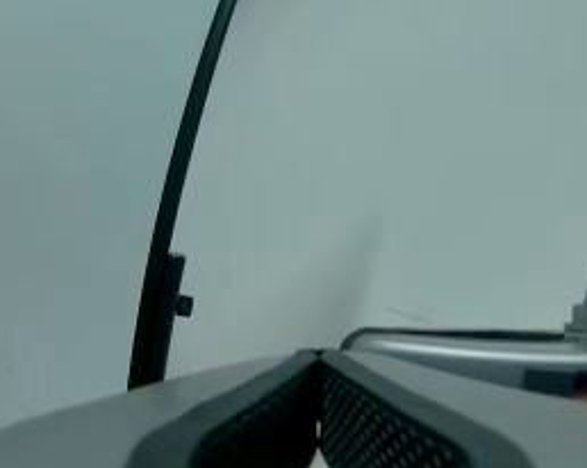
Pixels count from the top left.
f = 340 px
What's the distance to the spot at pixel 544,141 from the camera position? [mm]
522 mm.
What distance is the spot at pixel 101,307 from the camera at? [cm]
39.4 cm.
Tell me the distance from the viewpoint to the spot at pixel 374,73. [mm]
813 mm.
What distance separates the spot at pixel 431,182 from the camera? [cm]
68.3 cm.
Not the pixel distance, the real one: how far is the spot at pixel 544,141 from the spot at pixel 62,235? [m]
0.770 m.
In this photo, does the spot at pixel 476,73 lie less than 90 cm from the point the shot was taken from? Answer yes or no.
Yes.
